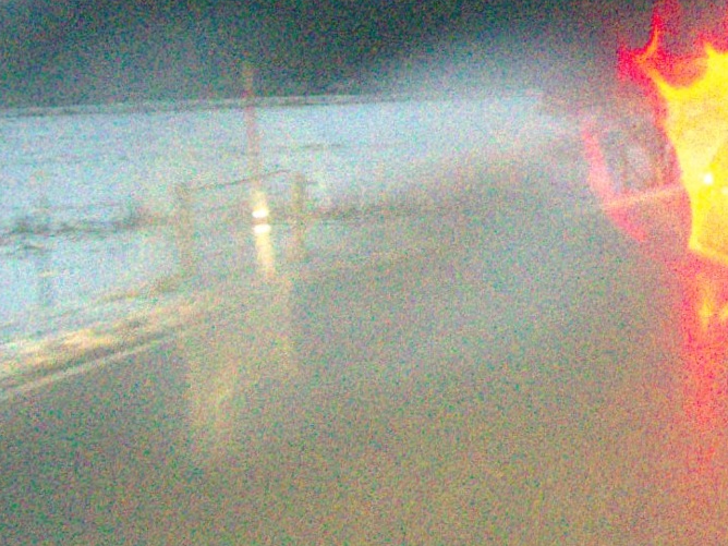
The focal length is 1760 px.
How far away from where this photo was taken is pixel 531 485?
7.91m

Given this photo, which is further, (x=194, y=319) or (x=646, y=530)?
(x=194, y=319)

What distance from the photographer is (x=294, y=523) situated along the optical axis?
7333 millimetres

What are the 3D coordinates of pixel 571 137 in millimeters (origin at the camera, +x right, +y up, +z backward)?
(7913, 4924, -67136)

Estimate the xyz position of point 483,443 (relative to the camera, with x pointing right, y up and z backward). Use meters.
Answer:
(0.62, -0.84, -9.19)

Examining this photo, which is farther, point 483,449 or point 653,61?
point 653,61

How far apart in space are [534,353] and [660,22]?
53056mm

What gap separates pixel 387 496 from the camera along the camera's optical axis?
7840 millimetres

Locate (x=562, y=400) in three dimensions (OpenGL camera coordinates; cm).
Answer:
(120, -74, -1067)

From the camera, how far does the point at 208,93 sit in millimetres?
19048

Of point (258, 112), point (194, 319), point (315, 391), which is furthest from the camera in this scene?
point (258, 112)

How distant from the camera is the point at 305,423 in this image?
988 centimetres

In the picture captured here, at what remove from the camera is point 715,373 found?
11.8 m

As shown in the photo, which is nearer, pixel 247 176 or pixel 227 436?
pixel 227 436

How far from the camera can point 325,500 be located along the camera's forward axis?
7.86m

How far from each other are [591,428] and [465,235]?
57.1 feet

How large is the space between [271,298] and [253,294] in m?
1.42

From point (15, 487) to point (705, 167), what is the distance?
17.0m

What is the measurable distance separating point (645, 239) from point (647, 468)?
15757mm

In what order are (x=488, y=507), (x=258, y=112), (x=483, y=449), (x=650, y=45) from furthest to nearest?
(x=650, y=45)
(x=258, y=112)
(x=483, y=449)
(x=488, y=507)

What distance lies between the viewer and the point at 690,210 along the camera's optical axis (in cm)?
2382

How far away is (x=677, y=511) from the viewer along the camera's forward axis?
7.46m

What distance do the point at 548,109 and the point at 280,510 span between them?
60.8 m
